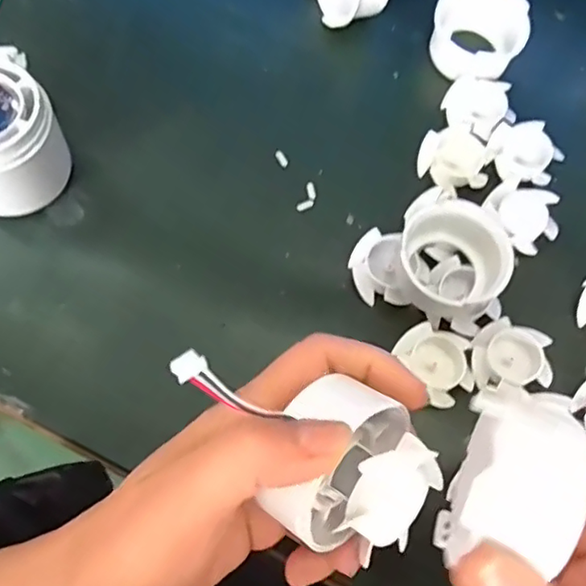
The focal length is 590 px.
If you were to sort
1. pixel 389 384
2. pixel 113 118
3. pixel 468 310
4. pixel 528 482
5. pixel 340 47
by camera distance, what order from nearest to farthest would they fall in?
pixel 528 482 → pixel 389 384 → pixel 468 310 → pixel 113 118 → pixel 340 47

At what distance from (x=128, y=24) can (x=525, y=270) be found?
0.892 ft

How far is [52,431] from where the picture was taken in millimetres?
282

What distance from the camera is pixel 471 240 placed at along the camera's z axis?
0.946 feet

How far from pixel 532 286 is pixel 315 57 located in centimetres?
19.0

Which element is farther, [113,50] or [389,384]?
[113,50]

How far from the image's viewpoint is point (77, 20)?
359 mm

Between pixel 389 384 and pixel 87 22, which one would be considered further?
pixel 87 22

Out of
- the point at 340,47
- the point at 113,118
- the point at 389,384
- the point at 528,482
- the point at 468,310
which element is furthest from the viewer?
the point at 340,47

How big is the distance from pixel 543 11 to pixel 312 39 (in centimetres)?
15.1

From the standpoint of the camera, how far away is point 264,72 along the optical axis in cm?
36.2

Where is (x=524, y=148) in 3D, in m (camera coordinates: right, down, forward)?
(0.133, -0.082, 0.339)

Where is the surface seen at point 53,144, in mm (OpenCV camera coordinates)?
(-115, -70, 294)

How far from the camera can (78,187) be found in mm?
320

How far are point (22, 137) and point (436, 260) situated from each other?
8.17 inches

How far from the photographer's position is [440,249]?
311 millimetres

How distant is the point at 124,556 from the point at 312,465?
58 mm

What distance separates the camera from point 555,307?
0.313 meters

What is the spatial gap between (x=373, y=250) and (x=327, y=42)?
14.8cm

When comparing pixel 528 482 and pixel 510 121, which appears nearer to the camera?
pixel 528 482

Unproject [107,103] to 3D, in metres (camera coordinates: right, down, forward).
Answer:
(-0.104, -0.105, 0.343)

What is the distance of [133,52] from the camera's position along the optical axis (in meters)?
0.359

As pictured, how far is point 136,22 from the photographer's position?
366 millimetres
